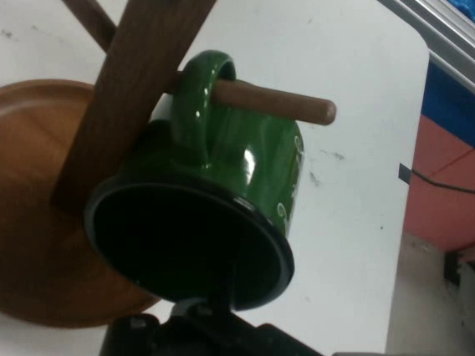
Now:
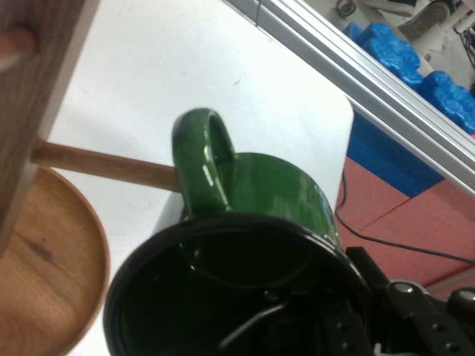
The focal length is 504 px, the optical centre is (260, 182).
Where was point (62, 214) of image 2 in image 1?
hidden
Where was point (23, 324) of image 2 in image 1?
hidden
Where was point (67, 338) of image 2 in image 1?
hidden
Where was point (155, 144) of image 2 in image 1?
hidden
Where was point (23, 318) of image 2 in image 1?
hidden
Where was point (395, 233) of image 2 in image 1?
[456, 185]
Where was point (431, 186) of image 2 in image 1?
out of view
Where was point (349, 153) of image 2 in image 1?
hidden
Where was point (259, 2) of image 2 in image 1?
out of view
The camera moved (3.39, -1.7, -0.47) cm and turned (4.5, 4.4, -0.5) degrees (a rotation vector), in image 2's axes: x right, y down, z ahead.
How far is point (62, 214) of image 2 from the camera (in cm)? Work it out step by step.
In image 1: hidden, so can't triangulate
Estimated depth: about 32.8 cm
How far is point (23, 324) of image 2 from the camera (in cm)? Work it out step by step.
In image 1: hidden, so can't triangulate
Estimated depth: about 28.4 cm
